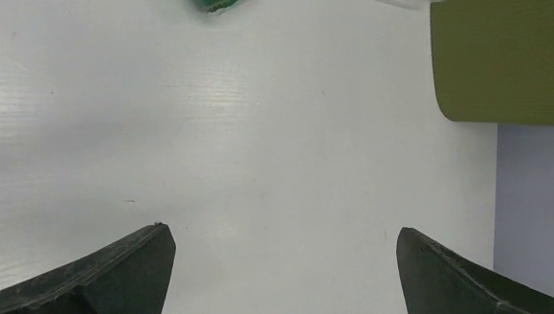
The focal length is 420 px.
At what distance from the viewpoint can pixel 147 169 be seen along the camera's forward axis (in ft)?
1.011

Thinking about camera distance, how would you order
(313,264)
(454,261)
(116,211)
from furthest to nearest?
(313,264)
(116,211)
(454,261)

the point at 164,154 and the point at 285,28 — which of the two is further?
the point at 285,28

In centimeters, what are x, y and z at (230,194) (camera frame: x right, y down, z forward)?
(-3.9, 3.2, 35.3)

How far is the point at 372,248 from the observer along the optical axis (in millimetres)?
475

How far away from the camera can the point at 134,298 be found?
115 mm

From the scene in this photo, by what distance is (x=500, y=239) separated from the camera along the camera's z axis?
0.732 metres

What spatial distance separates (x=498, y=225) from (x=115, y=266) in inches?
30.56

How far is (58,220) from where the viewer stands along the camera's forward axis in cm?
27.2

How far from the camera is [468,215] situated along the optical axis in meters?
0.619

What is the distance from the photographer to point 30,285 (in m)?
0.090

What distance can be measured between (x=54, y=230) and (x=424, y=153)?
0.430m

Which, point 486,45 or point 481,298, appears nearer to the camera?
point 481,298

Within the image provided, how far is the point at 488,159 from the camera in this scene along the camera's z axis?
64.9 centimetres

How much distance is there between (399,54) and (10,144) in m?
0.401

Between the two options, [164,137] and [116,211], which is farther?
[164,137]

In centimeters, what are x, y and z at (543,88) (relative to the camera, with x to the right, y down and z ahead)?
(28.7, -7.4, 43.7)

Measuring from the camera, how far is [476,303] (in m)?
0.078

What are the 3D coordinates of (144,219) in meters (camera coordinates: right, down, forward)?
(-0.097, 0.046, 0.307)

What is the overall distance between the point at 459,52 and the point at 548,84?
110 mm

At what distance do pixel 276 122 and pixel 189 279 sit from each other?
155 millimetres

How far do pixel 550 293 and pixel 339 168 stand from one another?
1.735 ft

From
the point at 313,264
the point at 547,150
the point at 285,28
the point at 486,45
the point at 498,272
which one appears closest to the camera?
the point at 285,28
